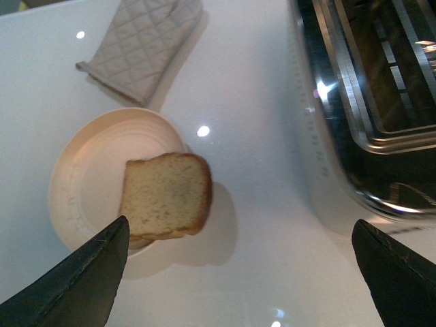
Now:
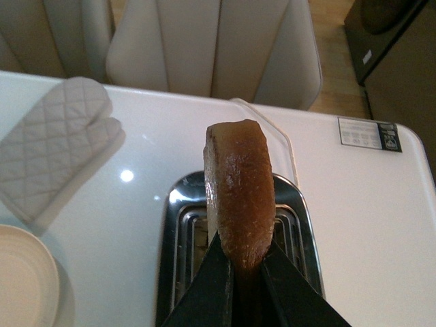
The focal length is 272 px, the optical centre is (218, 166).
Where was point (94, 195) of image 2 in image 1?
[194, 74]
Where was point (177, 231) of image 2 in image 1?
out of view
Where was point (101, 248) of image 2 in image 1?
[215, 117]
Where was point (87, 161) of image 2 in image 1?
[179, 43]
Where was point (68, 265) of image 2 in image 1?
[187, 137]
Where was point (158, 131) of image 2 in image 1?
[241, 0]
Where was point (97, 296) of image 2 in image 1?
[223, 158]
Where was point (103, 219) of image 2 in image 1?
[209, 91]
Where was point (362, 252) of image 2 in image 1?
out of view
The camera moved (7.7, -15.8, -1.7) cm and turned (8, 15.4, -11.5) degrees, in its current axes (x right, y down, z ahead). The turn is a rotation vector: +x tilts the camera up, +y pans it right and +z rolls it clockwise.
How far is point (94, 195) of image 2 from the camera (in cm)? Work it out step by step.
Match in image 1: (194, 74)
Lens distortion: small
Without the rotation = (194, 74) rotated by (-8, -15.4, 11.5) degrees = (135, 101)
Disparity in y = 101 - 195 = -94 px
Pixels from centre = 101 - 166 = -65 px
Depth = (focal length · move down - pixels from centre · move ahead) / disparity = (272 · (-15.8) - (-65) · (-1.7)) / (-94) = (-4297.6 - 110.5) / (-94) = -4408.1 / (-94) = 46.9 cm
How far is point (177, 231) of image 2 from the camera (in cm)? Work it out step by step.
Match in image 1: out of view, so can't triangulate
Estimated depth ≈ 26.2 cm
